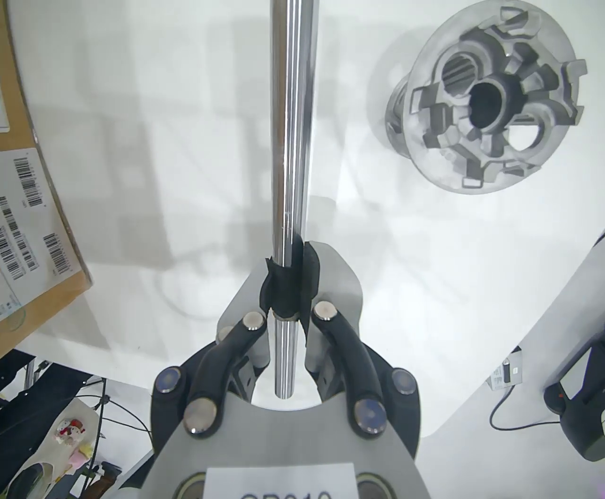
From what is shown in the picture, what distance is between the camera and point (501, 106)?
68 mm

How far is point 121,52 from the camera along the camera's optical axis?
11.4cm

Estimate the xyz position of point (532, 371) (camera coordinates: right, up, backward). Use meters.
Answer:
(1.067, -0.551, -0.963)

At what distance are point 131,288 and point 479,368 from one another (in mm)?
305

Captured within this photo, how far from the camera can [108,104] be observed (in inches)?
5.03

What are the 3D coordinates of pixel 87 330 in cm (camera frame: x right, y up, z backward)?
(-21.7, -8.3, -22.8)

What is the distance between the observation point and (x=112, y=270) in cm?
18.7

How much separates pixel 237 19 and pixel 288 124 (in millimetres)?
77

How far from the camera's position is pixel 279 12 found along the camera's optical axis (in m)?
0.066

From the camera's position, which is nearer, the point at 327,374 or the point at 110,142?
the point at 327,374

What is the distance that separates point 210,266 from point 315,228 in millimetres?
86

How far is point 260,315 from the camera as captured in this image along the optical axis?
8.6cm

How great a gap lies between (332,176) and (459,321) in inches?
5.67

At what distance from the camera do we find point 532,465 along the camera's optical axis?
4.436 ft

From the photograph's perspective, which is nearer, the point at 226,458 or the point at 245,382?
the point at 226,458

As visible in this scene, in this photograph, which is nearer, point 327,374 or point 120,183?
point 327,374

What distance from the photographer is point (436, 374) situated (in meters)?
0.198

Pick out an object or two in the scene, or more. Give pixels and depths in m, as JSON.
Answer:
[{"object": "cast hub", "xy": [486, 100], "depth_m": 0.069}, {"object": "steel rod", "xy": [288, 118], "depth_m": 0.079}]
